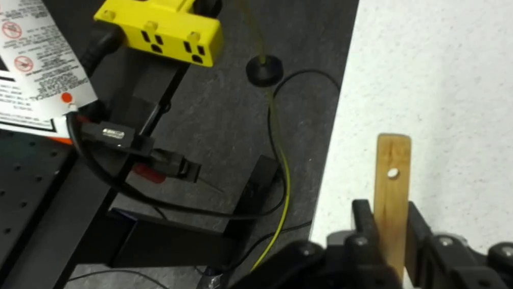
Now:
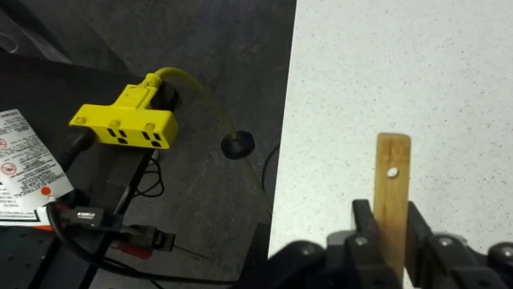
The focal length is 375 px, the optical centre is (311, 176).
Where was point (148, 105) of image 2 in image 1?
[191, 9]
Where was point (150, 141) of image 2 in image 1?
[191, 54]
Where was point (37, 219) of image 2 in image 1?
[53, 128]
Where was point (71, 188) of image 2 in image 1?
[94, 98]
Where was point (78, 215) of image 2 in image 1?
[104, 131]
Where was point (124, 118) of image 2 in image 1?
[162, 21]
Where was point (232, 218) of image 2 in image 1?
[233, 146]
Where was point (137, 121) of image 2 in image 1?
[179, 27]
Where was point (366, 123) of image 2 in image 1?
[445, 74]
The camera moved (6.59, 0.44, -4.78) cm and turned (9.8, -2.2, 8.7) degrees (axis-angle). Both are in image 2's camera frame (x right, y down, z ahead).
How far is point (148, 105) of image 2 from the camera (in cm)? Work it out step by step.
In image 1: (191, 9)
Lens distortion: small
With the camera's turn undone = (191, 9) rotated by (-9.8, 2.2, -8.7) degrees = (195, 100)
Parallax in x = 195 - 148 = 47 px
Pixels from centre = 195 - 311 = -116 px
Depth = (focal length * move right - pixels from centre * move ahead) / parallax = (375 * 6.59 - (-116) * (-4.78)) / 47 = (2471.25 - 554.48) / 47 = 1916.77 / 47 = 40.8 cm
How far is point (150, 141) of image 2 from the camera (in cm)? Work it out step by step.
In image 1: (191, 54)
Lens distortion: small
With the camera's turn undone = (191, 54) rotated by (-9.8, 2.2, -8.7) degrees = (199, 140)
Parallax in x = 199 - 150 = 49 px
Pixels from centre = 199 - 311 = -112 px
Depth = (focal length * move right - pixels from centre * move ahead) / parallax = (375 * 6.59 - (-112) * (-4.78)) / 49 = (2471.25 - 535.36) / 49 = 1935.89 / 49 = 39.5 cm
